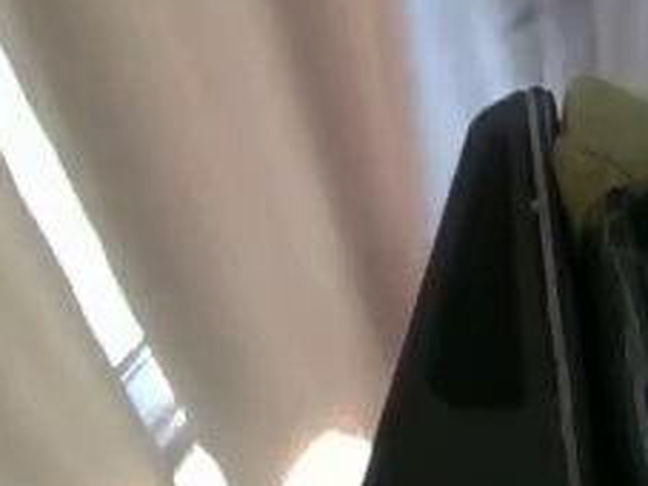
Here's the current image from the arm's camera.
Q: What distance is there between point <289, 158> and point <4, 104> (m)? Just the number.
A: 0.222
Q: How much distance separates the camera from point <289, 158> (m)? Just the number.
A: 0.804
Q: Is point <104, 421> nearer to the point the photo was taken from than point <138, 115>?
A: No
